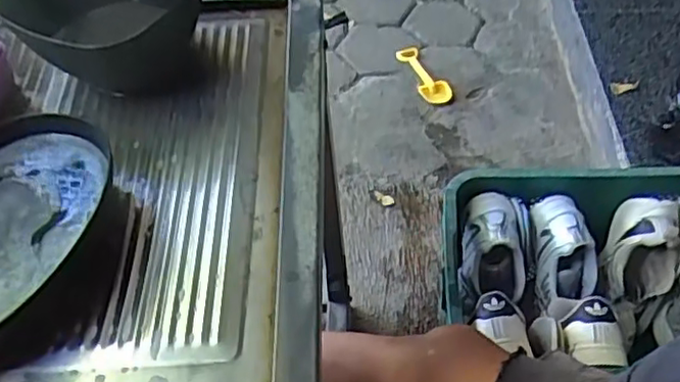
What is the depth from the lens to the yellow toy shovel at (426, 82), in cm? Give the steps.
Edges: (400, 49), (447, 104)
Actual size across the line of sight ≈ 18.4 cm
Size in the image = √((447 − 400)² + (104 − 49)²) = 72 px
Focal length ≈ 670 px
Depth = focal length × actual size / size in the image = 670 × 18.4 / 72 = 171.2 cm
